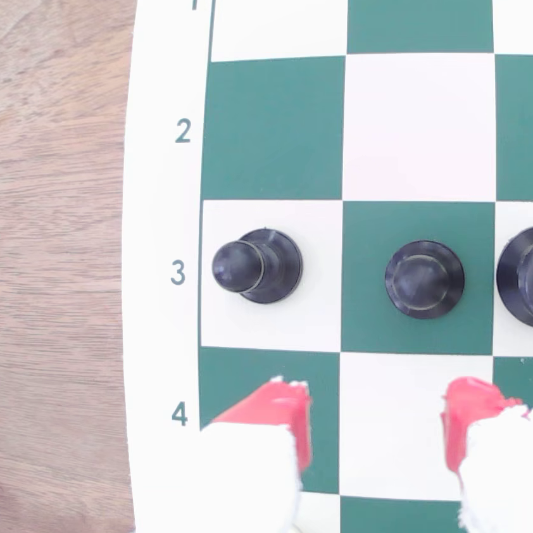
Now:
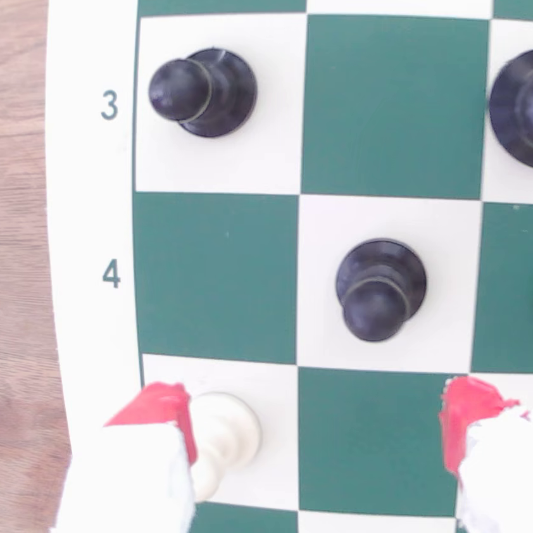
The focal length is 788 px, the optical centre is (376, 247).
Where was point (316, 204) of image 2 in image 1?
[354, 360]
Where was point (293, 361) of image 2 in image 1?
[336, 491]
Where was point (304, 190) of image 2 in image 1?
[344, 349]
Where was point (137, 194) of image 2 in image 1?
[202, 348]
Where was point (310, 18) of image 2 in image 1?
[345, 203]
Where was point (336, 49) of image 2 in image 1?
[367, 229]
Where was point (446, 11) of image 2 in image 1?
[458, 196]
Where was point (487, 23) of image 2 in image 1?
[492, 205]
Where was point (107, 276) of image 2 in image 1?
[176, 415]
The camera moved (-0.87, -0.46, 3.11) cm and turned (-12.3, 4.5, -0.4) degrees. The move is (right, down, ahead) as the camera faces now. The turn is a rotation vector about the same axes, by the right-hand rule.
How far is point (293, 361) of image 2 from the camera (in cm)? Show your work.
Match in image 1: (336, 491)
Lens distortion: too large to triangulate
Depth by eye ≈ 17.2 cm
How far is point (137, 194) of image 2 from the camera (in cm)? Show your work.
Match in image 1: (202, 348)
Lens distortion: too large to triangulate
Depth by eye ≈ 16.6 cm
